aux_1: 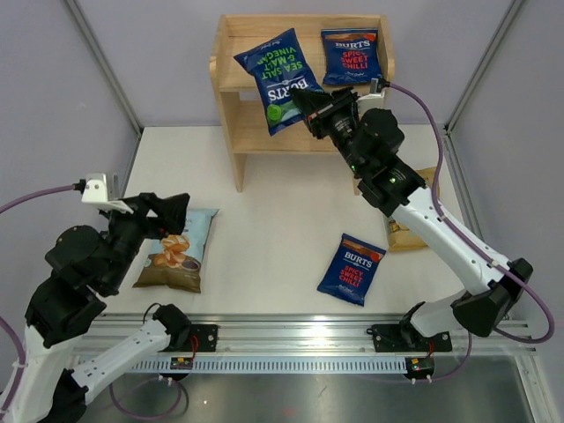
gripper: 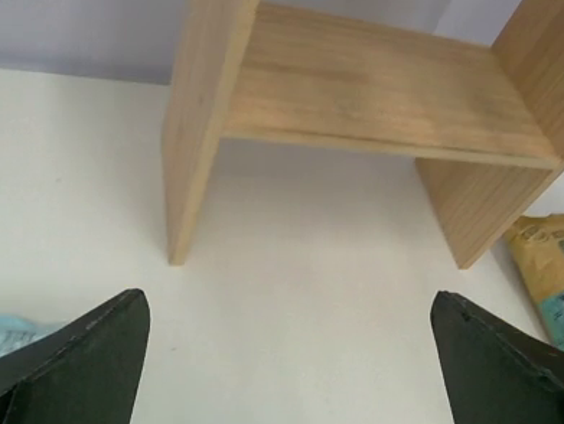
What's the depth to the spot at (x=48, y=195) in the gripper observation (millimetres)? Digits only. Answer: 633
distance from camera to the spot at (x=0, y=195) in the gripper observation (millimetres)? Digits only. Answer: 615
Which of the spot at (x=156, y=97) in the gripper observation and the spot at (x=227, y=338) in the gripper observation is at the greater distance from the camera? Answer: spot at (x=156, y=97) in the gripper observation
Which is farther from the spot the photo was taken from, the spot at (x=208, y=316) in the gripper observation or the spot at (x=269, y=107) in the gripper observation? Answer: spot at (x=208, y=316) in the gripper observation
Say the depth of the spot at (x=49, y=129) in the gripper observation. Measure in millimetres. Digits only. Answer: 693
